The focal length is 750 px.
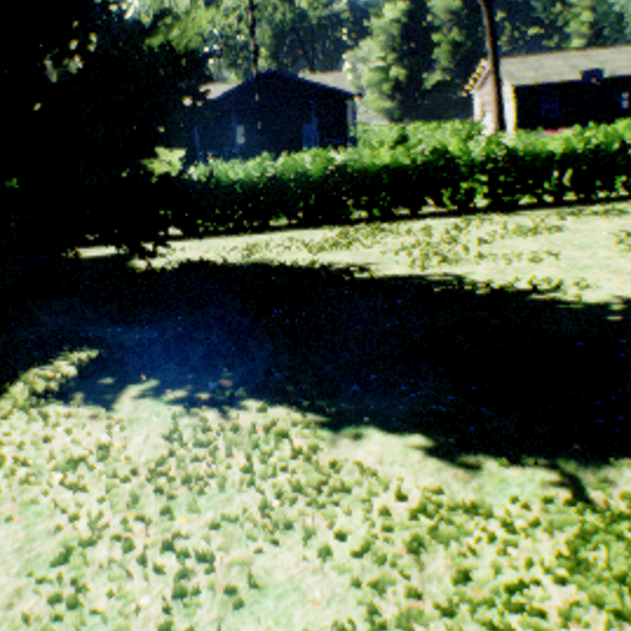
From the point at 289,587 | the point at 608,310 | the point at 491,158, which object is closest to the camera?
the point at 289,587

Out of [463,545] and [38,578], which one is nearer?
[38,578]

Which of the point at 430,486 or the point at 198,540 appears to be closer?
the point at 198,540

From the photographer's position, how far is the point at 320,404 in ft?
27.7

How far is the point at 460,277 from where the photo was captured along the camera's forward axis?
1431cm

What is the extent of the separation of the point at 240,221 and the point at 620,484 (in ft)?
58.2

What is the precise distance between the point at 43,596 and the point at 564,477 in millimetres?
4172

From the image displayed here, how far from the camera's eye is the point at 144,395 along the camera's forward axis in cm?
898

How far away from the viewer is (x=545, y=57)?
59562 mm

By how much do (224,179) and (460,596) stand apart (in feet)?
62.8

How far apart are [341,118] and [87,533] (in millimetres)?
48491

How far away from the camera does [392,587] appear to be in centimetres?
521

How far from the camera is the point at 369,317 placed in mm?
11907

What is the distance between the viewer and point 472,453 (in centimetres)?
706

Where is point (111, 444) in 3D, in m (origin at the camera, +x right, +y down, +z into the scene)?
(-2.10, 1.29, 7.55)

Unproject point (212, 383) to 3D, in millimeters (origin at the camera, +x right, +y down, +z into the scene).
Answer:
(-1298, 800, 9104)

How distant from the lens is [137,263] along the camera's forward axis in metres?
18.4

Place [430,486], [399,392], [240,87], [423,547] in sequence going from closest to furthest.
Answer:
[423,547], [430,486], [399,392], [240,87]

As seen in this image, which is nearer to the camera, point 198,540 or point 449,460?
point 198,540

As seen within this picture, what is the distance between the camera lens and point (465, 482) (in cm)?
660

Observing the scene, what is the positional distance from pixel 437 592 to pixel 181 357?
19.1ft

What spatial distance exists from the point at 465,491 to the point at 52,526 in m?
3.35

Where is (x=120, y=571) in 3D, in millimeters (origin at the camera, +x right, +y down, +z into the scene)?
(-1426, 1814, 5430)
